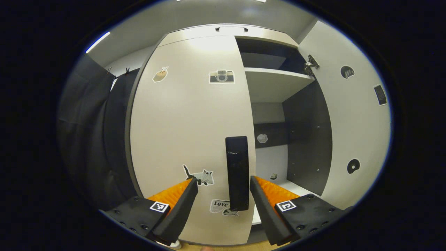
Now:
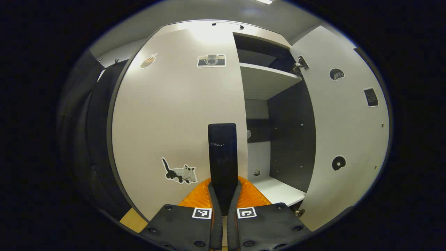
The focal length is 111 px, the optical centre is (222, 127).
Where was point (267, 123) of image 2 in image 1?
[283, 126]
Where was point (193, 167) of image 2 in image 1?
[211, 171]
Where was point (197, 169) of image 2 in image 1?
[214, 173]
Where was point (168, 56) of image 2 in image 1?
[179, 69]
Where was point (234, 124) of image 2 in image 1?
[245, 137]
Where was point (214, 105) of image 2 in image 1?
[228, 116]
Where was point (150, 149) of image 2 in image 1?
[170, 157]
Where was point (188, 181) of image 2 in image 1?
[206, 183]
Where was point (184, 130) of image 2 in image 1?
[201, 141]
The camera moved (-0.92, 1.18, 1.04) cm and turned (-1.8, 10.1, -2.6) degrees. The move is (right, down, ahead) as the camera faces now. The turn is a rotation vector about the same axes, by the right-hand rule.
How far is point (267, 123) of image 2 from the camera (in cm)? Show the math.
In image 1: (283, 126)
Lens distortion: too large to triangulate
Depth ~ 52.3 cm
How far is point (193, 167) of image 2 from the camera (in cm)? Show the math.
In image 1: (211, 171)
Lens distortion: too large to triangulate
Depth ~ 15.4 cm
